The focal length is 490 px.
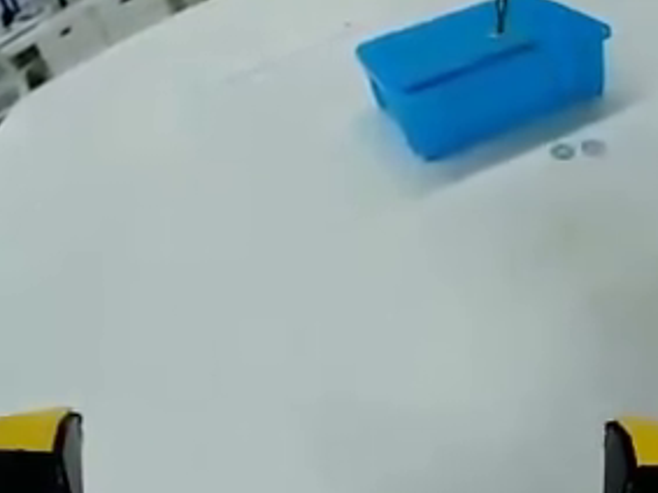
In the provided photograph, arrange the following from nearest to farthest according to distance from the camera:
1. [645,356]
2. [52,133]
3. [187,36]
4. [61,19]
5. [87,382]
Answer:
1. [645,356]
2. [87,382]
3. [52,133]
4. [187,36]
5. [61,19]

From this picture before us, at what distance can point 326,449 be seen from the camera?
0.203 metres

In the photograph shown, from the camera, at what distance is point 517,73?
28.8 centimetres

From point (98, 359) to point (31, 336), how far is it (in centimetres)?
8.8

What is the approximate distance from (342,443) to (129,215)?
0.933 feet

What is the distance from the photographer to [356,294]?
262 millimetres

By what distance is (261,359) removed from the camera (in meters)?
0.251

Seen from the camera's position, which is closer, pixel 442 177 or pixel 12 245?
pixel 442 177

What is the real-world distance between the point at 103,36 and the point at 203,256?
8.311 ft

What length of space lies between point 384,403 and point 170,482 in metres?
0.110

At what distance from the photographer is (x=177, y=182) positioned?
410mm

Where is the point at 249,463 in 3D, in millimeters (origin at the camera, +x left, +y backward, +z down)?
(36, -208, 100)

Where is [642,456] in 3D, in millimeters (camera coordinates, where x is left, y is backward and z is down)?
(-61, -78, 45)

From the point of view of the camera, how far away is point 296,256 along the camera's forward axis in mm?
297

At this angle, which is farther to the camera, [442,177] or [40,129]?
[40,129]

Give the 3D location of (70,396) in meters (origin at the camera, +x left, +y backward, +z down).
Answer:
(0.160, -0.268, 0.097)

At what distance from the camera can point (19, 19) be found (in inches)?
167.83

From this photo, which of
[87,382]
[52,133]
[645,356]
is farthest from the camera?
[52,133]

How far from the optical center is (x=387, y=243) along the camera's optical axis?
282 mm

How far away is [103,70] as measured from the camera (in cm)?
83.4

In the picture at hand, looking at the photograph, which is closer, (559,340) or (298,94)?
(559,340)

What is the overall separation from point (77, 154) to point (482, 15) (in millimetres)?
486

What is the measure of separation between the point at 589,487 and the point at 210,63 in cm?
63.2
